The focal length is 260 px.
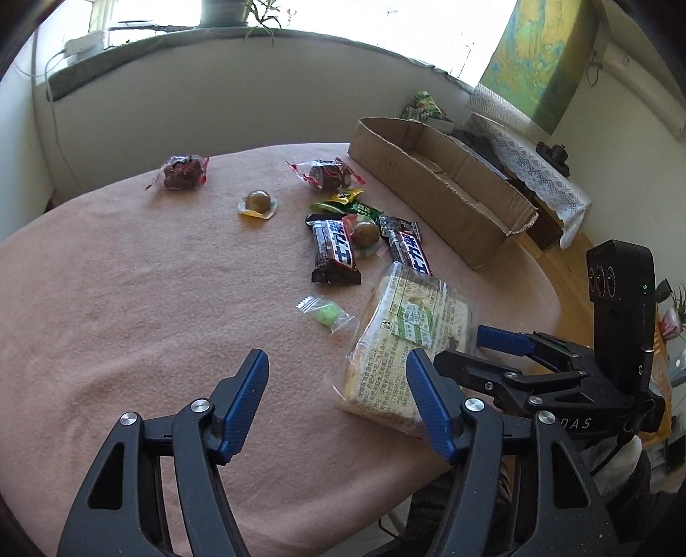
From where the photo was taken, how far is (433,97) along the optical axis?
0.813 metres

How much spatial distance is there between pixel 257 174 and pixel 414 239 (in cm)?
19.8

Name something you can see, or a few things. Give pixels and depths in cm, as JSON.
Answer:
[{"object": "green candy", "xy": [326, 314], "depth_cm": 18.7}, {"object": "pink table", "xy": [129, 274], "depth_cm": 17.2}]

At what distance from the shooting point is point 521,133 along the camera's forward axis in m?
1.210

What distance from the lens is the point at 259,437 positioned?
135 millimetres

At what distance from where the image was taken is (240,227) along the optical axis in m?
0.233

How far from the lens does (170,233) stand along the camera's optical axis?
0.684 ft

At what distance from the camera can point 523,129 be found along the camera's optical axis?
117.7cm

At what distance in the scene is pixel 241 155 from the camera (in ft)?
1.011

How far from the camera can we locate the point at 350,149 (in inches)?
13.81

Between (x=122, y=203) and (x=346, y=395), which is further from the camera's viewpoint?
(x=122, y=203)

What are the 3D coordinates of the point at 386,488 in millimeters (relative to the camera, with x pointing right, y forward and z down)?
(31, 130, 131)

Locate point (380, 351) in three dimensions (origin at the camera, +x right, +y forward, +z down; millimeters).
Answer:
(25, 152, 40)

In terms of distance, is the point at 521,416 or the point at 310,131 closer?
the point at 521,416

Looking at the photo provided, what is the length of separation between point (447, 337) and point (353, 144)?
297 millimetres

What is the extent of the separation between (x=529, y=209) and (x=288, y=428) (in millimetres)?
407

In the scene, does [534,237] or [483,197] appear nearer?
[483,197]

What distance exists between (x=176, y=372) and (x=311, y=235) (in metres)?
0.168
